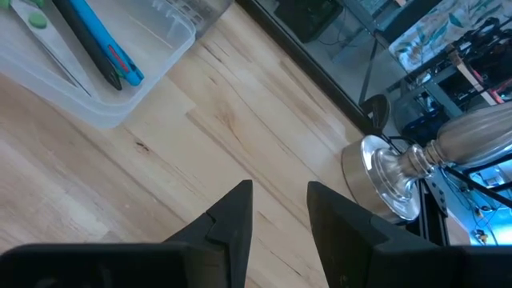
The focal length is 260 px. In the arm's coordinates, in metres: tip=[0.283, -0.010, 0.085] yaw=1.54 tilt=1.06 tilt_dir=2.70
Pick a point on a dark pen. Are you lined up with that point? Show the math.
Dark pen: at (100, 59)
Going straight down, the gripper lands at: (183, 239)
Error right in the picture: about -0.091 m
Error up in the picture: about 0.121 m
Picture right, in the arm's axes = (cos(yaw), sin(yaw)) = (cos(1.54), sin(1.54)) = (0.031, 1.000)
Picture up, in the arm's axes = (-sin(yaw), cos(yaw)) = (-1.000, 0.031)
Move = error right * picture right + error up * picture up = -0.091 * (0.031, 1.000) + 0.121 * (-1.000, 0.031) = (-0.124, -0.087) m
Goal = tip + move = (0.283, -0.010) + (-0.124, -0.087) = (0.159, -0.097) m
Distance to move = sqrt((-0.124)^2 + (-0.087)^2) = 0.151 m
Lined up (within 0.02 m)? 0.151 >= 0.02, so no
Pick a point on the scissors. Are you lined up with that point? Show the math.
Scissors: at (77, 77)
Going straight down, the gripper lands at: (183, 239)
Error right in the picture: about -0.099 m
Error up in the picture: about 0.101 m
Picture right, in the arm's axes = (cos(yaw), sin(yaw)) = (cos(1.54), sin(1.54)) = (0.031, 1.000)
Picture up, in the arm's axes = (-sin(yaw), cos(yaw)) = (-1.000, 0.031)
Move = error right * picture right + error up * picture up = -0.099 * (0.031, 1.000) + 0.101 * (-1.000, 0.031) = (-0.104, -0.096) m
Goal = tip + move = (0.283, -0.010) + (-0.104, -0.096) = (0.179, -0.106) m
Distance to move = sqrt((-0.104)^2 + (-0.096)^2) = 0.142 m
Lined up (within 0.02 m)? 0.142 >= 0.02, so no
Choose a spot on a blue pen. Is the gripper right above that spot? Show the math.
Blue pen: at (120, 59)
Going straight down, the gripper lands at: (183, 239)
Error right in the picture: about -0.079 m
Error up in the picture: about 0.124 m
Picture right, in the arm's axes = (cos(yaw), sin(yaw)) = (cos(1.54), sin(1.54)) = (0.031, 1.000)
Picture up, in the arm's axes = (-sin(yaw), cos(yaw)) = (-1.000, 0.031)
Move = error right * picture right + error up * picture up = -0.079 * (0.031, 1.000) + 0.124 * (-1.000, 0.031) = (-0.126, -0.075) m
Goal = tip + move = (0.283, -0.010) + (-0.126, -0.075) = (0.157, -0.085) m
Distance to move = sqrt((-0.126)^2 + (-0.075)^2) = 0.147 m
Lined up (within 0.02 m)? 0.147 >= 0.02, so no
